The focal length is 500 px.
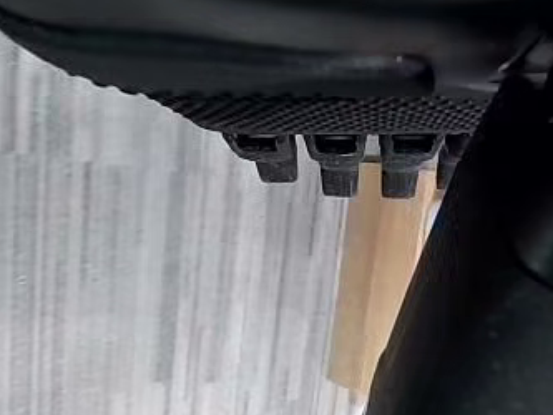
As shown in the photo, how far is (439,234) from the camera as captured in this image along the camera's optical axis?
6.3 cm

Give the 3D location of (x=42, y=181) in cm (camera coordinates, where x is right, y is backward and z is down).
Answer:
(-27.3, -67.4, -2.9)

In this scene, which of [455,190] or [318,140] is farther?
[318,140]

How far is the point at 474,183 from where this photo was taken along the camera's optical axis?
0.06 meters

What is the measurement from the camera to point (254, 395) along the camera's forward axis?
1013 millimetres

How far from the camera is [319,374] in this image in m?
1.16

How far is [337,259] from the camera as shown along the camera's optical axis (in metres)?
1.12

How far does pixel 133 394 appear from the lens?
2.689 ft

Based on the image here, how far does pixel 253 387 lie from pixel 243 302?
0.19 metres

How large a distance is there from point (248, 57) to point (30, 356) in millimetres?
737

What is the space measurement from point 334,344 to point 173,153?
1.964ft

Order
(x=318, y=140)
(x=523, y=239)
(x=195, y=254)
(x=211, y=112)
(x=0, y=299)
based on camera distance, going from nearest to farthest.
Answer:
1. (x=523, y=239)
2. (x=211, y=112)
3. (x=318, y=140)
4. (x=0, y=299)
5. (x=195, y=254)

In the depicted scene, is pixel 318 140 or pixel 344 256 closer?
pixel 318 140

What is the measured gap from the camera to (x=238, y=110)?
91 mm

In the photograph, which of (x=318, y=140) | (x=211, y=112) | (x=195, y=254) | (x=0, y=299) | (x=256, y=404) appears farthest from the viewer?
(x=256, y=404)

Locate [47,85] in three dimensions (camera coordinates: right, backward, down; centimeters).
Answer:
(-25.9, -65.7, -14.1)

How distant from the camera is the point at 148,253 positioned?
2.600 feet

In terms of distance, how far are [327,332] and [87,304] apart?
569mm

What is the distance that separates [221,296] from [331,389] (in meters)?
0.47

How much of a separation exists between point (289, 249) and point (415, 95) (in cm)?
94.9

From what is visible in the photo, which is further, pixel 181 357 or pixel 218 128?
pixel 181 357

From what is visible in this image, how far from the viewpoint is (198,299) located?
87.3 centimetres

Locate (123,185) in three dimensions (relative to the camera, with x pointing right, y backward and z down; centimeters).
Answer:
(-20.2, -74.7, -2.9)
